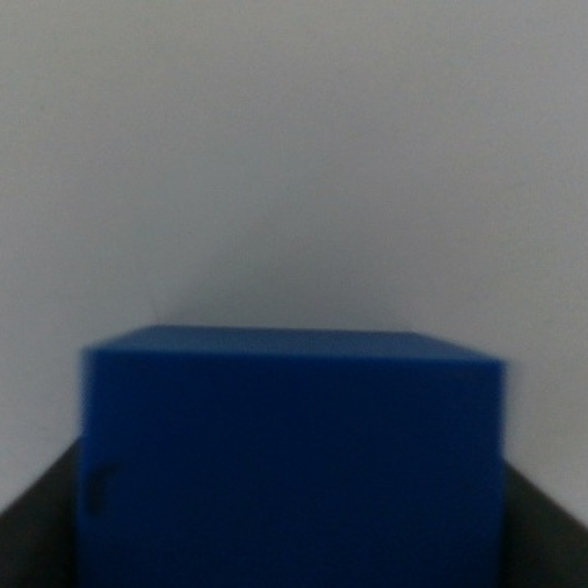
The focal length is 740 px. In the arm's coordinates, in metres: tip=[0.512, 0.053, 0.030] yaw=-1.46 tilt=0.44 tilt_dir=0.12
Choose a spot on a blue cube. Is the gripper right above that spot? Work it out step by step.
Blue cube: at (293, 448)
Where the gripper would land: (271, 497)
Gap right in the image ≈ 0.001 m
Gap up in the image ≈ 0.011 m
Image right, in the arm's axes = (cos(yaw), sin(yaw)) = (cos(-1.46), sin(-1.46)) = (0.111, -0.994)
Image up, in the arm's axes = (-sin(yaw), cos(yaw)) = (0.994, 0.111)
Move = gap right × image right + gap up × image up = 0.001 × (0.111, -0.994) + 0.011 × (0.994, 0.111) = (0.011, 0.000) m
Target = tip + move = (0.512, 0.053) + (0.011, 0.000) = (0.523, 0.053) m
Distance to move = √(0.011² + 0.000²) = 0.011 m
Lined up (within 0.02 m)? 0.011 < 0.02, so yes
